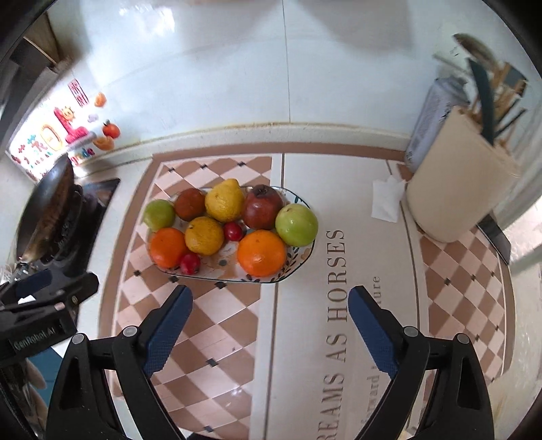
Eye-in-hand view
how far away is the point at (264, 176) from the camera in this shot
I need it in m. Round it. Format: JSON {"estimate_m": 0.39}
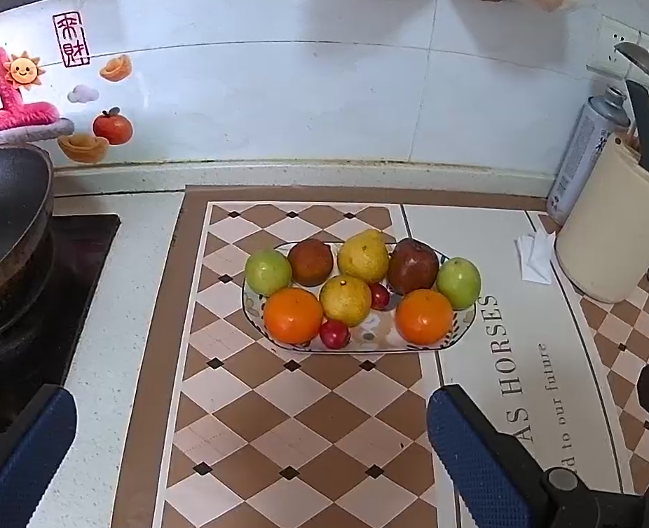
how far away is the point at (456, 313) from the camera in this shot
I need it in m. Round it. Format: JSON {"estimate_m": 0.50}
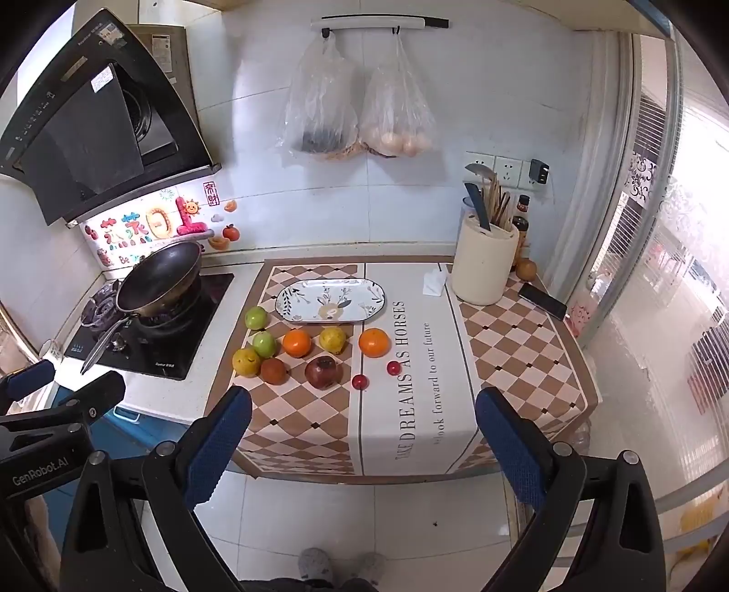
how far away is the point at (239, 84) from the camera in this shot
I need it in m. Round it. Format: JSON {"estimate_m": 0.49}
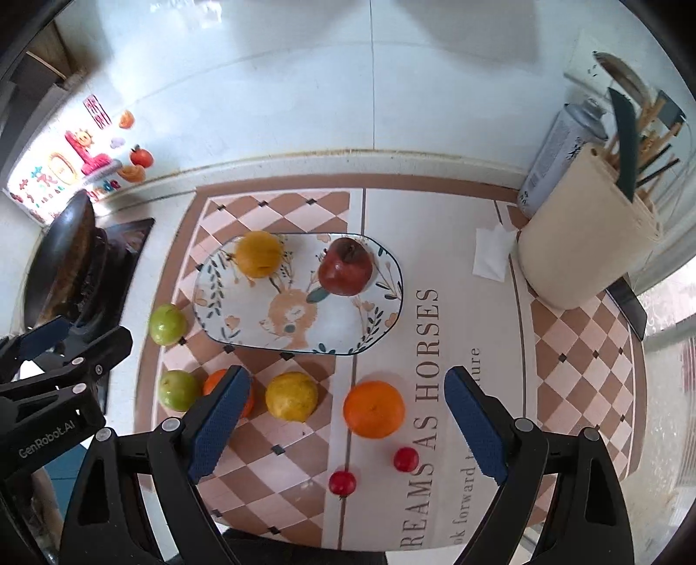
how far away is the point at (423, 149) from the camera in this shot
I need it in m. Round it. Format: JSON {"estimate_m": 0.37}
